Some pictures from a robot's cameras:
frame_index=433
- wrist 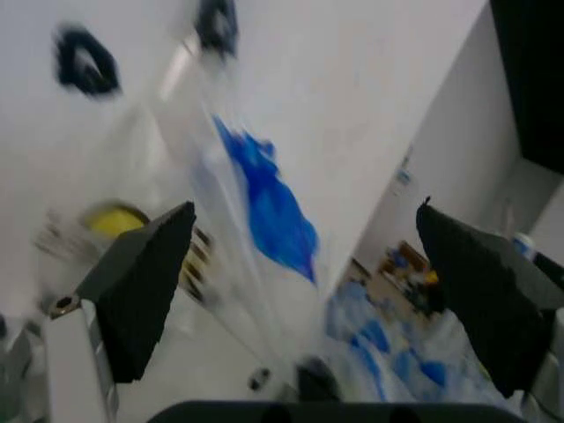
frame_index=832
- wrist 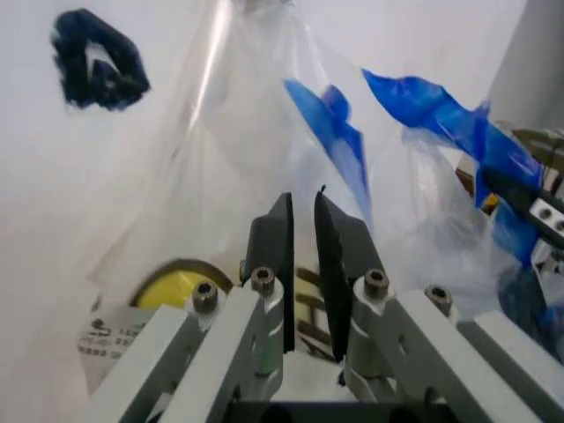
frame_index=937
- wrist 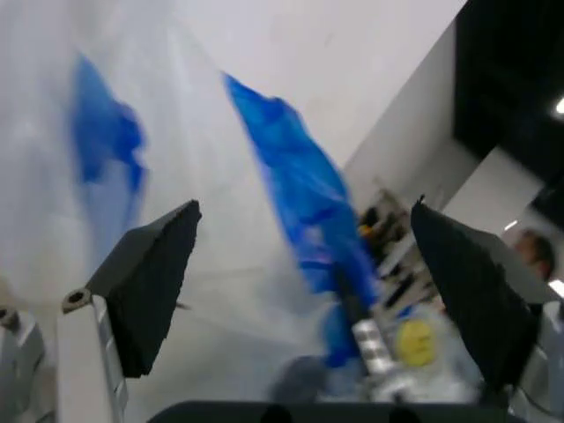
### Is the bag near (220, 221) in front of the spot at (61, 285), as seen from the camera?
no

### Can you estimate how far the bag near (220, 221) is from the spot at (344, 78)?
26.3 centimetres

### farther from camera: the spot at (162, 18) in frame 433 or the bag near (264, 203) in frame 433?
the spot at (162, 18) in frame 433

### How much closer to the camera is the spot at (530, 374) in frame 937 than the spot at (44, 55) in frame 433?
21.0 centimetres

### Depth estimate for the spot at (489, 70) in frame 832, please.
50.0 centimetres

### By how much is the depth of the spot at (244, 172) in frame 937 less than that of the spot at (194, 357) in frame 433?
10.4 centimetres

